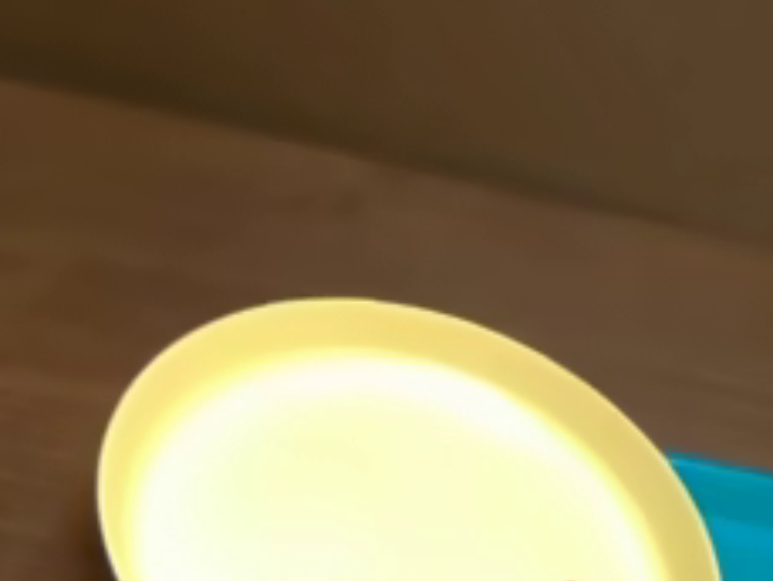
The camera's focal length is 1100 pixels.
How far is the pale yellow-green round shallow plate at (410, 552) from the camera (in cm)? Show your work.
Real size ≈ 17.8 cm
Opposite edges: (109, 552), (710, 552)
Apparent size = 710 − 109 = 601 px
Distance from the camera = focal length × real size / apparent size = 1100 × 17.8 / 601 = 32.6 cm
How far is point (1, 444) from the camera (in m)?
0.352
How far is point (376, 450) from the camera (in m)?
0.359
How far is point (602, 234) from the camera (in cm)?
59.3
